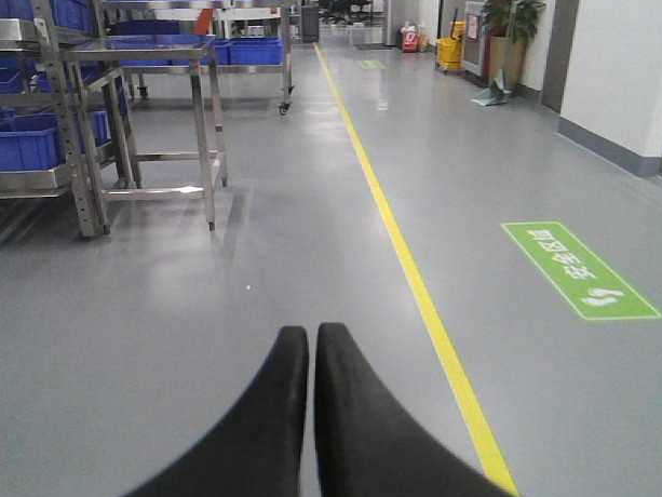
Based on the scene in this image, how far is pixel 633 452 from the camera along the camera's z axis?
4.239 feet

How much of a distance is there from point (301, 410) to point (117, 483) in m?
1.291

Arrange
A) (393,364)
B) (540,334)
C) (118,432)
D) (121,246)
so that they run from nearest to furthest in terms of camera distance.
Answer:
(118,432) < (393,364) < (540,334) < (121,246)

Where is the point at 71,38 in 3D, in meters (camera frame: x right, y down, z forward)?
(-1.018, -0.826, 2.053)

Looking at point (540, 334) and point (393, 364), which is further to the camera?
point (540, 334)

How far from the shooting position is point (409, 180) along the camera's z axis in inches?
114.98

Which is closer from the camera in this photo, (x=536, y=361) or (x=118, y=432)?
(x=118, y=432)

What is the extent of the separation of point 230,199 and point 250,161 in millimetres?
618

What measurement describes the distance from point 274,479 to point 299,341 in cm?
4.4

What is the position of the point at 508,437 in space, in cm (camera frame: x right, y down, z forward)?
(42.5, 45.2, 132.5)

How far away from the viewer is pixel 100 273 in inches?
78.99

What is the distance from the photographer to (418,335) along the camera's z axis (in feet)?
5.517

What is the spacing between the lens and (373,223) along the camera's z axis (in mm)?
2427

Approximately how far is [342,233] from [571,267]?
2.981ft

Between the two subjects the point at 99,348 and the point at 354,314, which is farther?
the point at 354,314

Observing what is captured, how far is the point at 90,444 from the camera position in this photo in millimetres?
1284

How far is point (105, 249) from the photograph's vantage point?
2194 mm

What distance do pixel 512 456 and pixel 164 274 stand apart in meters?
1.325

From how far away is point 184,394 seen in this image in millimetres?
1435

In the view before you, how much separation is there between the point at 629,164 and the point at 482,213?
3.724 feet

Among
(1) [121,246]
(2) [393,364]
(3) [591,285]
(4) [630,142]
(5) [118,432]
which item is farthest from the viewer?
(4) [630,142]

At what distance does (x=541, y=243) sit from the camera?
2.256 meters

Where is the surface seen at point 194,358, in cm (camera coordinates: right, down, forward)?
(-39.9, 32.1, 157.2)
